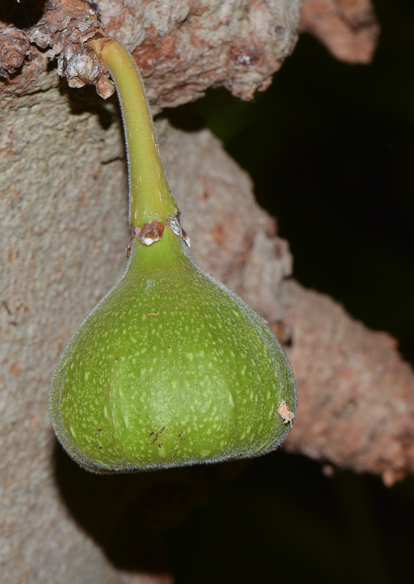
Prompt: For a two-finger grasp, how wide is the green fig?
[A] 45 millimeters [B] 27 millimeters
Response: [B] 27 millimeters

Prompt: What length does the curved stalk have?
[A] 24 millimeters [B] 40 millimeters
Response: [A] 24 millimeters

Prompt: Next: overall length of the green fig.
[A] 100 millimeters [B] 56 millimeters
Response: [B] 56 millimeters

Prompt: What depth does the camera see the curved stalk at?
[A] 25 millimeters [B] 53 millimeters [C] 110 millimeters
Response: [C] 110 millimeters

